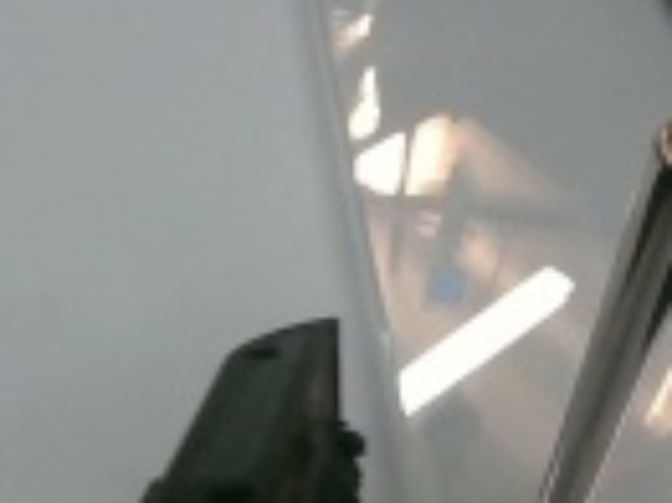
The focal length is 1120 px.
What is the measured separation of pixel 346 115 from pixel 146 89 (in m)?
0.032

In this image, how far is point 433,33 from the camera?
0.197 m

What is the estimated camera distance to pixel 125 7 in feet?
0.649

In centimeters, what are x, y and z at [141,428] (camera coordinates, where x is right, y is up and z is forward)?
(-2.5, -2.3, 14.6)

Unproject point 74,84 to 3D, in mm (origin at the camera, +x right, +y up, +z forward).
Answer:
(-41, 26, 186)

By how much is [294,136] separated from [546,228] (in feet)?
0.138

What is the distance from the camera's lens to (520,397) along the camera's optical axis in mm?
150

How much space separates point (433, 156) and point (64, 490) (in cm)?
7.7

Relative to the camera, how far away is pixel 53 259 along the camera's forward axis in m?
0.164

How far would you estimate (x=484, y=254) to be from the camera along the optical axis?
166 millimetres

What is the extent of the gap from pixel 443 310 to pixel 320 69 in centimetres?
5.2

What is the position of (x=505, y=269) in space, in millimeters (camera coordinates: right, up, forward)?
(25, -3, 164)

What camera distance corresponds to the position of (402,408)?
0.149 metres

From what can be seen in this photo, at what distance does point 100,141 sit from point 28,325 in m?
0.035

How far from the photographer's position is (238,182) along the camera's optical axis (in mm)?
173

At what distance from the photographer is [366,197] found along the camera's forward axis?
0.565 feet

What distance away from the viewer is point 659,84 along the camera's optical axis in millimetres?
190
